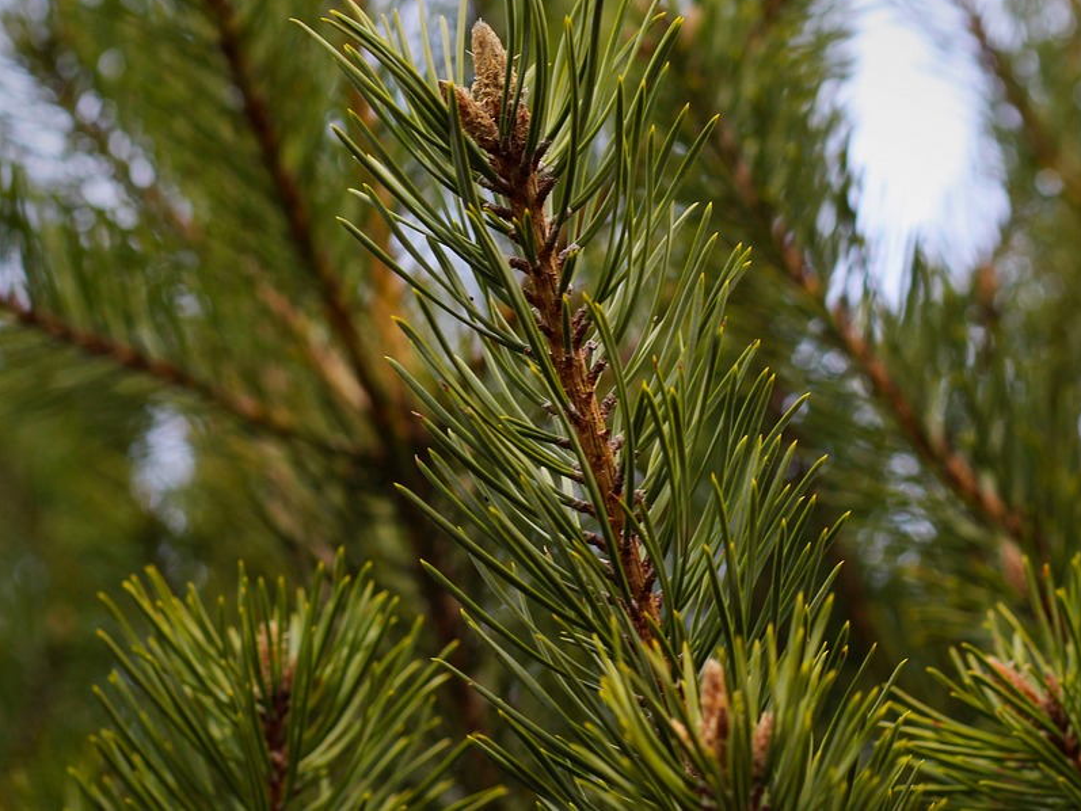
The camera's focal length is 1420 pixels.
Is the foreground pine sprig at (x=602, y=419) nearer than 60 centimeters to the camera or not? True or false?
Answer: True
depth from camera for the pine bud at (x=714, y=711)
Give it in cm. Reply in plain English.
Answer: Close to 24.7 centimeters.
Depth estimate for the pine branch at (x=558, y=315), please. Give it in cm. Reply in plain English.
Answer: It's 28.3 centimeters away.
